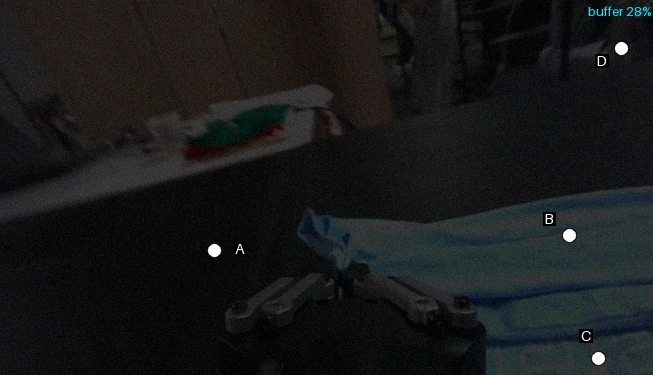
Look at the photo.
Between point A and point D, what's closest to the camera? point A
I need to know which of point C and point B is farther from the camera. point B
